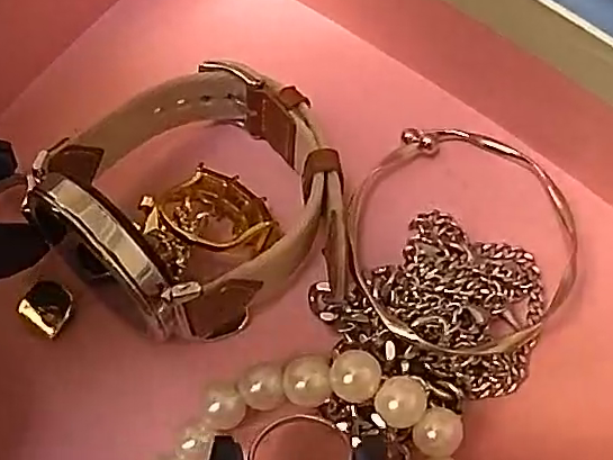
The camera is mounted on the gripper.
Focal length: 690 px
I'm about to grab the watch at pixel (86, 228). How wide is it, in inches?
2.4 inches

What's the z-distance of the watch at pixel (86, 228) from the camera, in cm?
12.3 centimetres

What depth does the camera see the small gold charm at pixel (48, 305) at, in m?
0.155 metres

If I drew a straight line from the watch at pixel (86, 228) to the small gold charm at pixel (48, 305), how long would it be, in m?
0.040 metres

